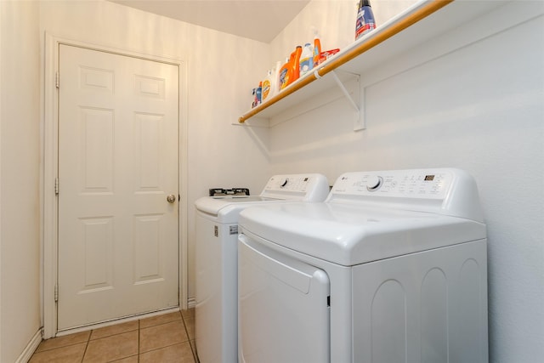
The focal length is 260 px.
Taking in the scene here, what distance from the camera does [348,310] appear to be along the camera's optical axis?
1.85 feet

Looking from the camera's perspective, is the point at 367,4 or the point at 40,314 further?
the point at 40,314

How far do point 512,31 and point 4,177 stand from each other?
7.68 feet

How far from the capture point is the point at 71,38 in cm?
193

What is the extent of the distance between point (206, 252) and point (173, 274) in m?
1.10

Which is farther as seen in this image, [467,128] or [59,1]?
[59,1]

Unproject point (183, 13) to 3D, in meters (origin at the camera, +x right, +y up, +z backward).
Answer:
(-0.74, 1.39, -2.17)

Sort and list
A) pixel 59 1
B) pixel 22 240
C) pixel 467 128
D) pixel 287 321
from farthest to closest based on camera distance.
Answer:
pixel 59 1, pixel 22 240, pixel 467 128, pixel 287 321

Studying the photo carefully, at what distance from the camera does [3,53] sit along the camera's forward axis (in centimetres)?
137

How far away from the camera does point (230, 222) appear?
1.15m

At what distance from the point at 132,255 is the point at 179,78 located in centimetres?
154

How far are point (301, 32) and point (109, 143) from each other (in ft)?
5.81

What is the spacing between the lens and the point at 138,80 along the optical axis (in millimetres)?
2152

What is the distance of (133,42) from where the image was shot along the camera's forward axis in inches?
83.5

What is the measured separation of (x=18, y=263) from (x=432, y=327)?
6.86 feet

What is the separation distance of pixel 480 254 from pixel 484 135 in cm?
45

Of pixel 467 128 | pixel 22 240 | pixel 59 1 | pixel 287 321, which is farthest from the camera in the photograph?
pixel 59 1

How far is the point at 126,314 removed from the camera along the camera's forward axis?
207 cm

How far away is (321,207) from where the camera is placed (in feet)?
3.66

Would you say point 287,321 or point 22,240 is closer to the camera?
point 287,321

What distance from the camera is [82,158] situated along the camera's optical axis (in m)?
1.97

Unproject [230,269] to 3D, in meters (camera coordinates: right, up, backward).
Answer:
(-0.18, -0.38, -1.15)

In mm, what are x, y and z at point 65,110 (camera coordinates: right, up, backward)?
(-1513, 524, -1921)
